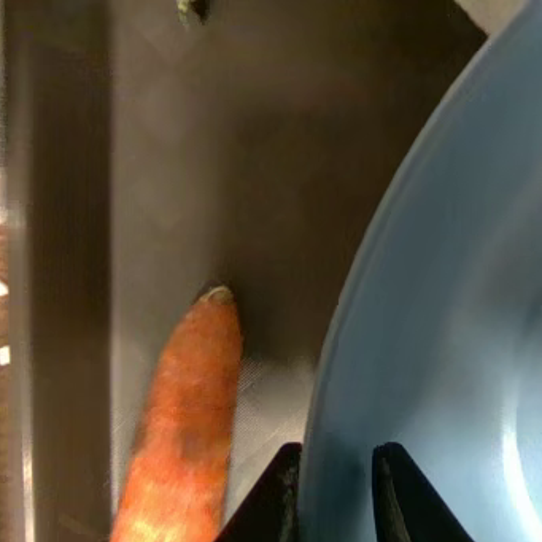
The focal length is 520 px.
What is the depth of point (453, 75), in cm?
10.7
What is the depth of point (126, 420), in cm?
11.9
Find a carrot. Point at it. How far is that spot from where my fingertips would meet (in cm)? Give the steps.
Where the fingertips would meet: at (337, 469), depth ≈ 9.5 cm
Carrot: at (174, 493), depth ≈ 10.2 cm
Forward = object depth - fingertip depth = 10.2 - 9.5 = 0.7 cm
Right of the fingertips ≈ -3.2 cm
Down from the fingertips ≈ 0.7 cm
Distance = sqrt(forward^2 + right^2 + down^2) = sqrt(0.7^2 + (-3.2)^2 + 0.7^2) = 3.3 cm
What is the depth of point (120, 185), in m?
0.111
